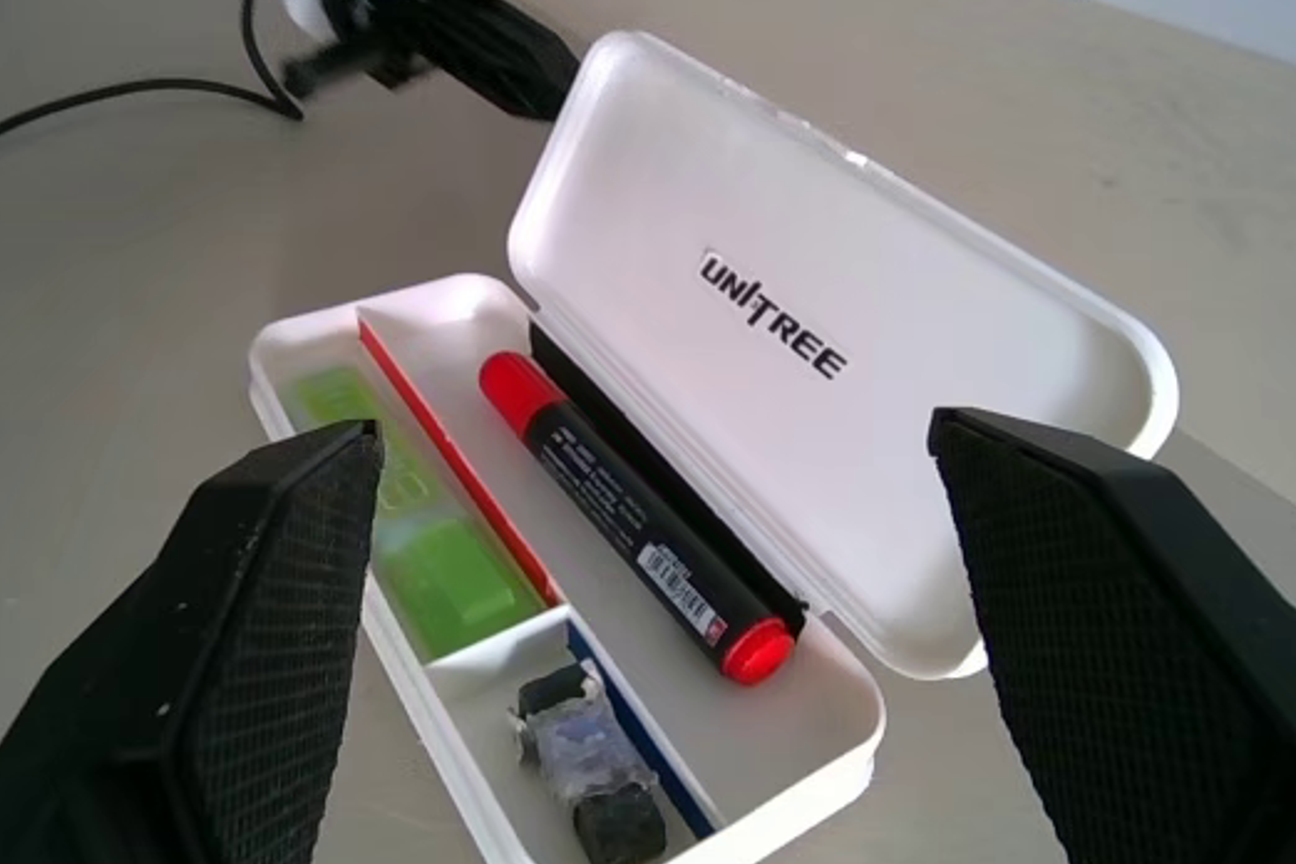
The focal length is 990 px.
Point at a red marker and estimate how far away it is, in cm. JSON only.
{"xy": [731, 626], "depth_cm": 23.4}
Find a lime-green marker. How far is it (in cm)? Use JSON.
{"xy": [455, 589], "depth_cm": 25.0}
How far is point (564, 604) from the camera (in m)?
0.239
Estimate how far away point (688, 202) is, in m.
0.281
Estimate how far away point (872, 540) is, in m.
0.226
